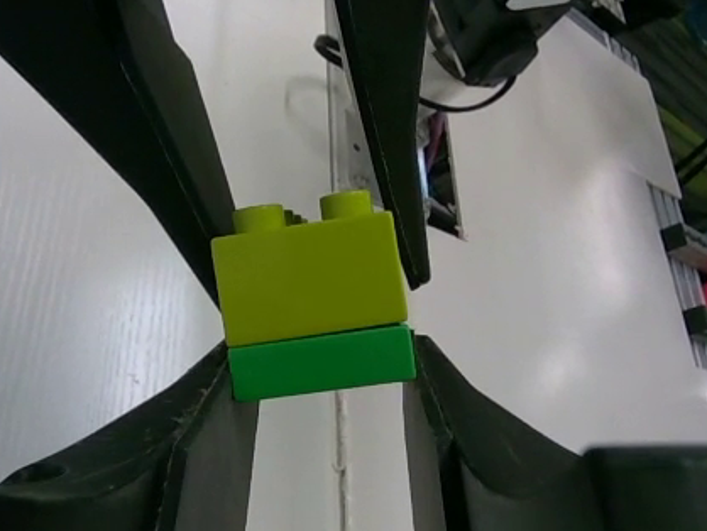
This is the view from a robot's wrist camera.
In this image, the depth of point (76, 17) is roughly 9 centimeters.
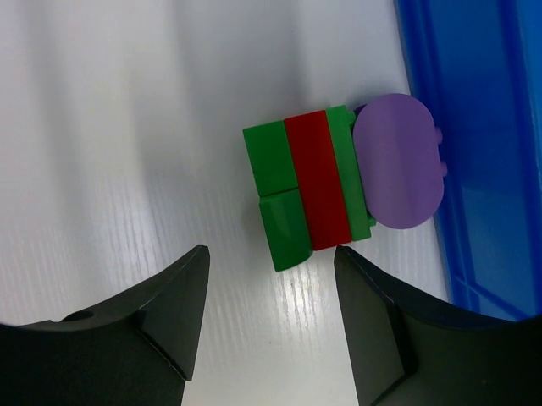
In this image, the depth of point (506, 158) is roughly 12 centimeters.
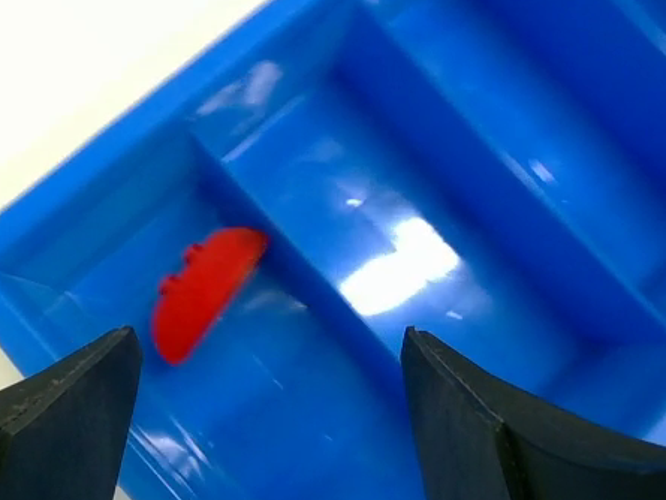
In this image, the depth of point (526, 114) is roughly 29 centimeters.
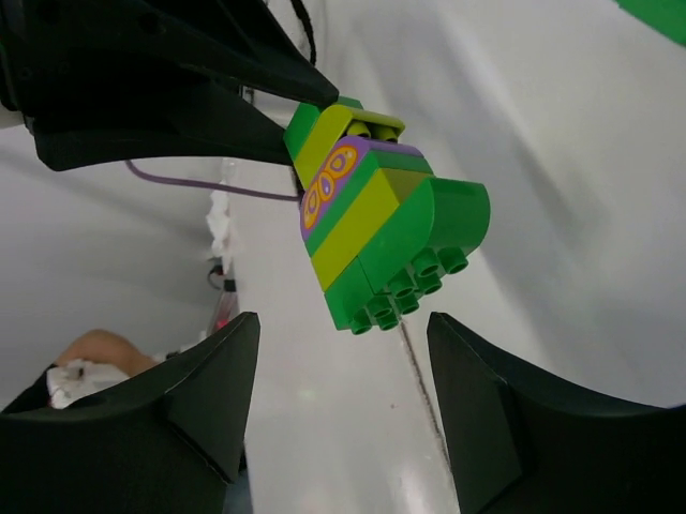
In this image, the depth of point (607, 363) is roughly 21 centimeters.
